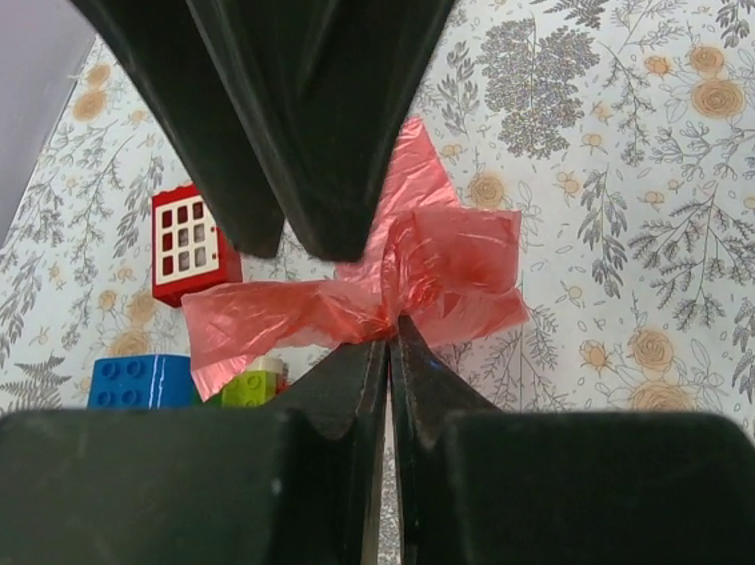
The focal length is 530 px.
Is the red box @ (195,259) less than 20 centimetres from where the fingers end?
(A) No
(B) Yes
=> (A)
